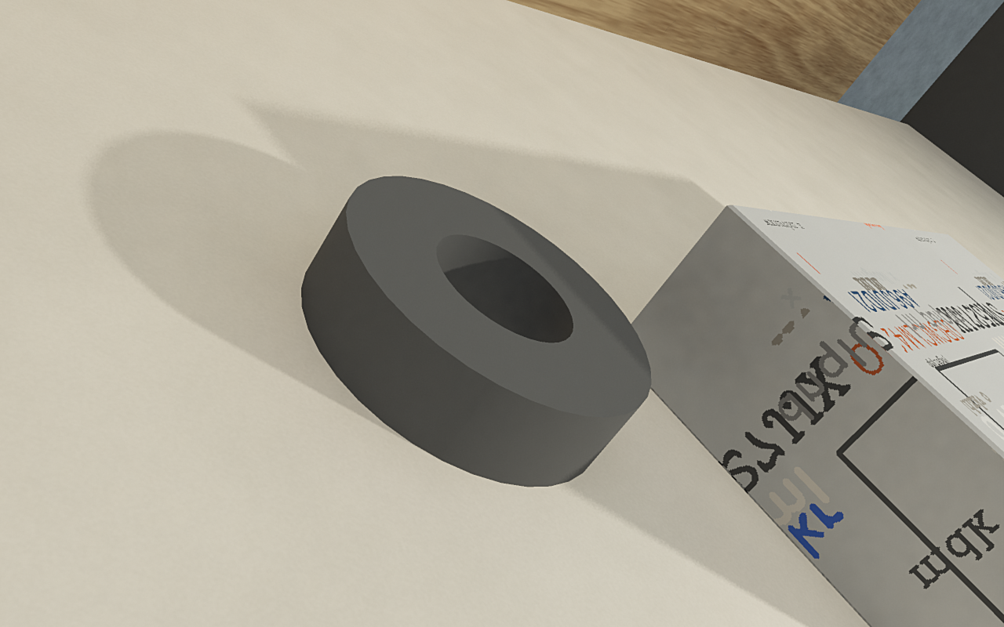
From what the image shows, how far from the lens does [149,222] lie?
0.174 meters

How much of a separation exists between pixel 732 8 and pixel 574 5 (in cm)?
28.2

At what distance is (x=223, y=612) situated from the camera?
0.120 metres

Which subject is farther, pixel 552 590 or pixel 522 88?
pixel 522 88

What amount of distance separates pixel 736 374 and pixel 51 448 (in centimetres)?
15.0

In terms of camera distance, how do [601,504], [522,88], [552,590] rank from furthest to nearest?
[522,88] > [601,504] > [552,590]

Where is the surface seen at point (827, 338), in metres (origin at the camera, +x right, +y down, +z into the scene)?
(0.071, 0.005, 0.210)

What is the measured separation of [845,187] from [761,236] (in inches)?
18.35

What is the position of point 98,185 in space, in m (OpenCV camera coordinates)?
(-0.073, -0.023, 0.175)

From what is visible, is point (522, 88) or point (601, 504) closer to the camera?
point (601, 504)

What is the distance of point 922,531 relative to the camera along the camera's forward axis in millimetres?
199

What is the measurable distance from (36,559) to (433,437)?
7.0 cm

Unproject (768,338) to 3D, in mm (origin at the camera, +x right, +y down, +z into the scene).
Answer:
(60, 6, 218)

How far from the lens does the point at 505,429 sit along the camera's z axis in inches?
6.50

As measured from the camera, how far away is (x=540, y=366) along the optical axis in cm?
17.3

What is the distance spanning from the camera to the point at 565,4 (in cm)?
75.8

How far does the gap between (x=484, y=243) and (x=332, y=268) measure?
4.0 cm

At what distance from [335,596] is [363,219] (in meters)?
0.073

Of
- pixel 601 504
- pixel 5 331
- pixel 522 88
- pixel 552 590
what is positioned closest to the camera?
pixel 5 331

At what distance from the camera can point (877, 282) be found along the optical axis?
0.245 meters

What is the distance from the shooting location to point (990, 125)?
136.6cm

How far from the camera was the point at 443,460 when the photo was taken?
0.168 meters

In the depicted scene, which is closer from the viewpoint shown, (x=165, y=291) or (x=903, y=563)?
(x=165, y=291)
